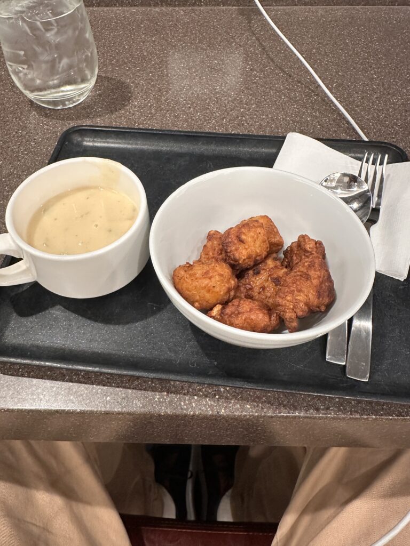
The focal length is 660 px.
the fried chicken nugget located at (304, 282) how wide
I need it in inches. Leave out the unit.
1.6
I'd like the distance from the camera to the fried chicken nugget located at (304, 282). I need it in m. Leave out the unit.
0.520
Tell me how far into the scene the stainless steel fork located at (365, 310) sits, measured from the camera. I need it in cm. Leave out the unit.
53.8
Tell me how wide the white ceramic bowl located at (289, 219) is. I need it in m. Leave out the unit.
0.151
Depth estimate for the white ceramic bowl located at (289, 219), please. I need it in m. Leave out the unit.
0.586
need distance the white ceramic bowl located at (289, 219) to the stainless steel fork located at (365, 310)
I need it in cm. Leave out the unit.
10.8
